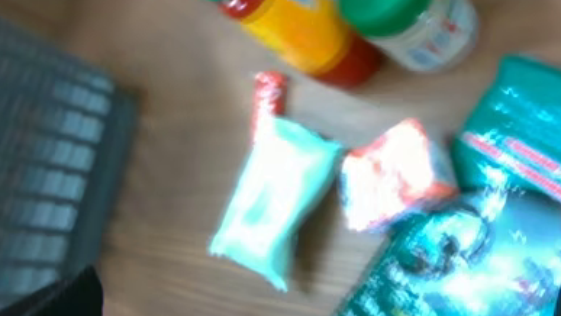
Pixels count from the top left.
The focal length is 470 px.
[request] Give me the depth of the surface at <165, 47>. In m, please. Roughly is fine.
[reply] About 0.64 m.
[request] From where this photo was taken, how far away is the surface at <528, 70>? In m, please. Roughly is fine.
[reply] About 0.27 m.
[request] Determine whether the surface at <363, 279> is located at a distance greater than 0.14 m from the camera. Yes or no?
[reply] Yes.
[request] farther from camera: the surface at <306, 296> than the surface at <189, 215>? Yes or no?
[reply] No.
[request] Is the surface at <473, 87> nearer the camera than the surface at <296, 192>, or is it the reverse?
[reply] The surface at <473, 87>.
